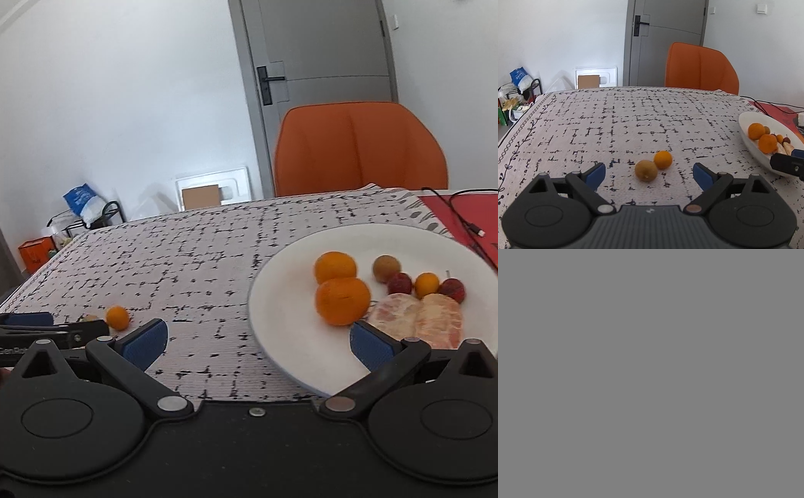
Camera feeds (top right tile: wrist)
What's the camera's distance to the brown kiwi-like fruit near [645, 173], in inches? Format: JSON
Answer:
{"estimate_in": 6.6}
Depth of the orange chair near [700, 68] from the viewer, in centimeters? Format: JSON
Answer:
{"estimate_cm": 74.1}
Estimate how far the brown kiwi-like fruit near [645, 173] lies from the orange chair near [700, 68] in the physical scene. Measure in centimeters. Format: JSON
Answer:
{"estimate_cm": 72.7}
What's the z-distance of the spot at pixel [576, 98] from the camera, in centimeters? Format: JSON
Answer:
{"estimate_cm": 35.3}
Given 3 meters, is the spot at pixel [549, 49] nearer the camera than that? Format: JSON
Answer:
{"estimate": true}
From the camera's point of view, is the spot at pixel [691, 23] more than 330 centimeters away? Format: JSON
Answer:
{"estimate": false}
